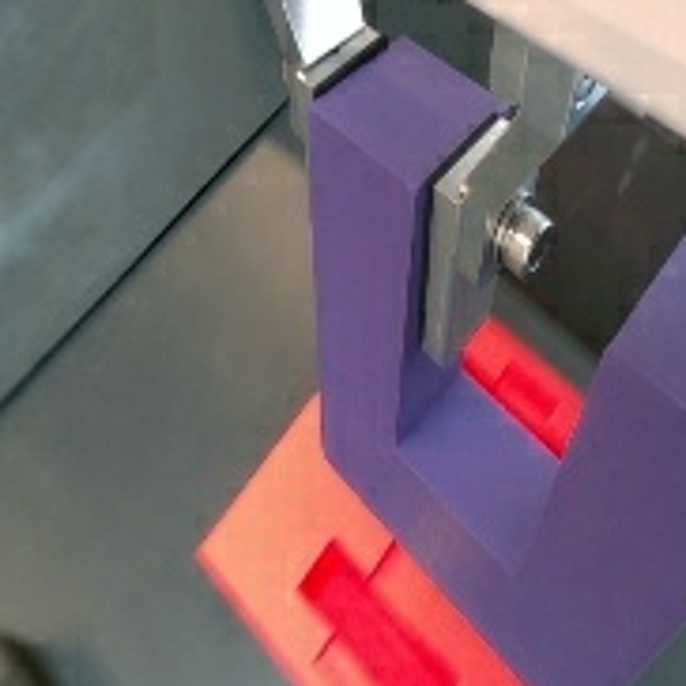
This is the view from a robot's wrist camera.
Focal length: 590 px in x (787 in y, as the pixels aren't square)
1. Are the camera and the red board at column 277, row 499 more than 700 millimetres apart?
No.
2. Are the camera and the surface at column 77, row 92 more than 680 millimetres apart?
No.
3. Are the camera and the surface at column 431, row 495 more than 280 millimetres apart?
No.
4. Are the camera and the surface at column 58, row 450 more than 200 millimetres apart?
Yes.
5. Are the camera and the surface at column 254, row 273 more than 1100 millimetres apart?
No.
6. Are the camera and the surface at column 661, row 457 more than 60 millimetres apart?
Yes.
